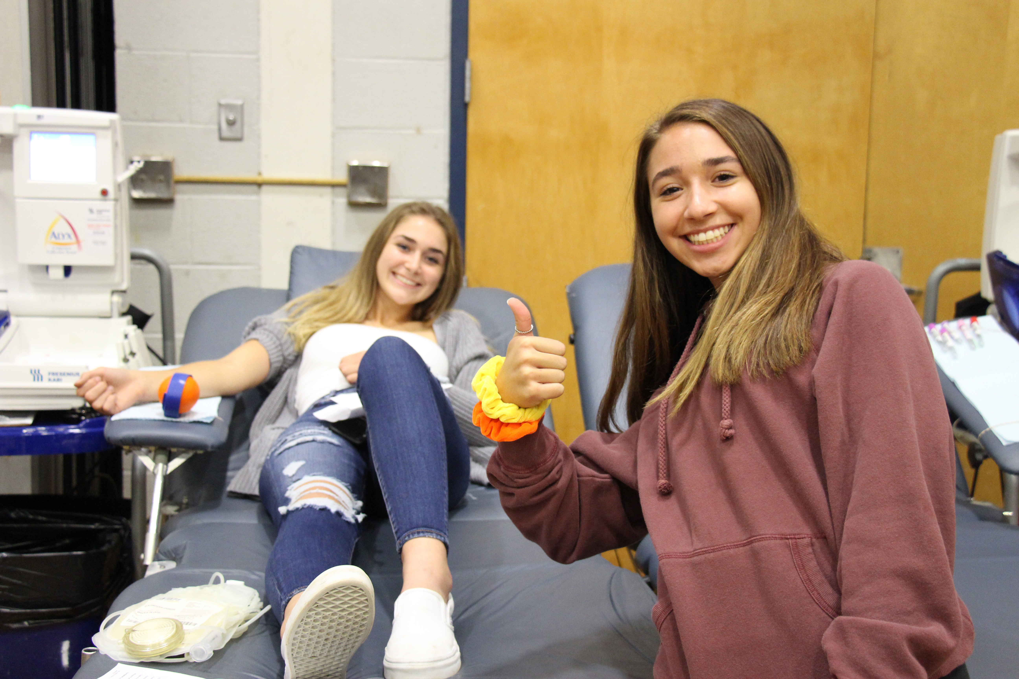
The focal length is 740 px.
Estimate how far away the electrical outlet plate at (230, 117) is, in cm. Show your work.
Edge pixels: (230, 99), (230, 140)
Actual size ≈ 12.5 cm
Size in pixels = 140 - 99 = 41 px
Depth = focal length * actual size / size in pixels = 740 * 12.5 / 41 = 225.6 cm
